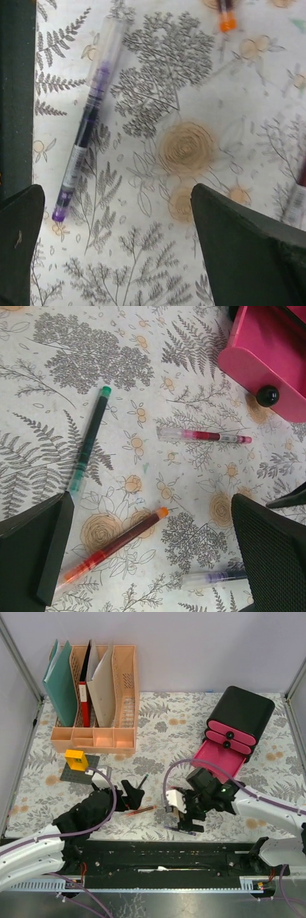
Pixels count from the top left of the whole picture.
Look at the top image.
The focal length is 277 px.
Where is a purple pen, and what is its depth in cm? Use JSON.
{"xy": [86, 121], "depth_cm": 18.2}
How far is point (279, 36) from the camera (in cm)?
17.8
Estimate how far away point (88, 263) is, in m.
0.215
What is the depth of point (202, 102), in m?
0.187
